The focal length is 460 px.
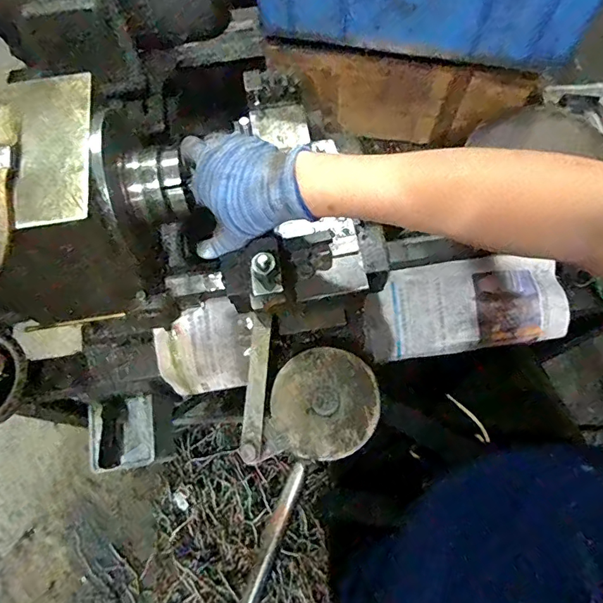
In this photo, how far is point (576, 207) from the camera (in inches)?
10.69

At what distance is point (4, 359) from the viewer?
604 millimetres

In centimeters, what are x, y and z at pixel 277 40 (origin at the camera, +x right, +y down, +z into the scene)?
(-3.1, -33.7, 58.1)

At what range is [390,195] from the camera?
32.0 cm

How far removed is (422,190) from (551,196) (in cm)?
7.8

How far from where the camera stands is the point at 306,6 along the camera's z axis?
0.531 m

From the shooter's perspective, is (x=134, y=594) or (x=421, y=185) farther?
(x=134, y=594)

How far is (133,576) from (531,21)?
1.375 meters

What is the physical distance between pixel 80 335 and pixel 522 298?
0.590 meters

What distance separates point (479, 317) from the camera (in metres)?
0.604

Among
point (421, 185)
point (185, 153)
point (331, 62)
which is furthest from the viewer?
point (331, 62)

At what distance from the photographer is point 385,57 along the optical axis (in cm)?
57.7

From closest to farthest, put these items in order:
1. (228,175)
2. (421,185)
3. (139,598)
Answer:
1. (421,185)
2. (228,175)
3. (139,598)

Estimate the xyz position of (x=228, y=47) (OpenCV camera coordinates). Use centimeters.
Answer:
(-13.2, -45.8, 81.4)

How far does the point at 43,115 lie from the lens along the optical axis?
39.0 cm

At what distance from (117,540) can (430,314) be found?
1060 mm

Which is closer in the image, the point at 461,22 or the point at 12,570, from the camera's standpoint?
the point at 461,22

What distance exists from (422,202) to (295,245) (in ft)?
0.518

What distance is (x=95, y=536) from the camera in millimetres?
1219

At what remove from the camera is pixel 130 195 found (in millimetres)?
428

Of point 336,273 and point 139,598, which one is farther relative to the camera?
point 139,598

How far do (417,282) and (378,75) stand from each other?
11.13 inches

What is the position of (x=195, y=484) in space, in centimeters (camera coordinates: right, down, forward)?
(-26.9, 46.4, 118.5)
